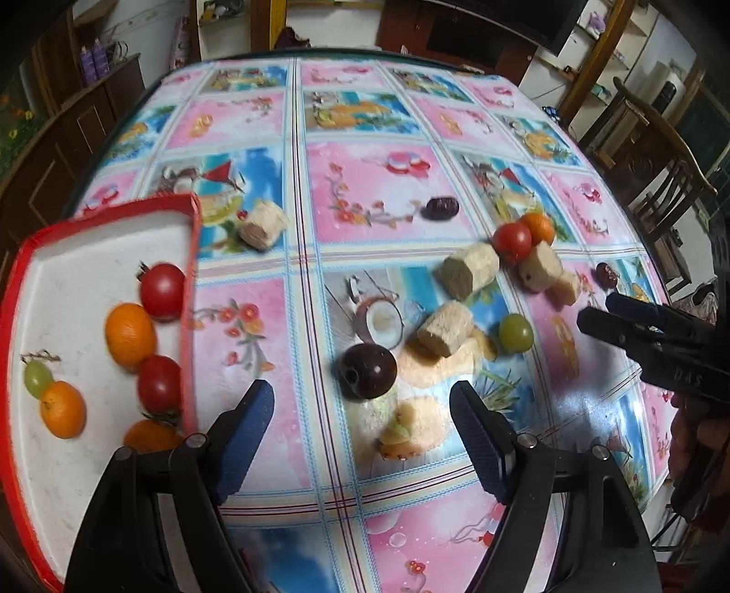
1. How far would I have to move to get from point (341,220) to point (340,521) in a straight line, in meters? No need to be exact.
0.18 meters
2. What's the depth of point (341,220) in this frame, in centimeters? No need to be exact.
19 centimeters
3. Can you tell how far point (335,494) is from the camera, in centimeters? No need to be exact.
12 centimeters
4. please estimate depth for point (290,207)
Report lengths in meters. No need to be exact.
0.19 meters
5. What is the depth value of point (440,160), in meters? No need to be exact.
0.24 meters
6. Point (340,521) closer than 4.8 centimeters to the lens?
nope
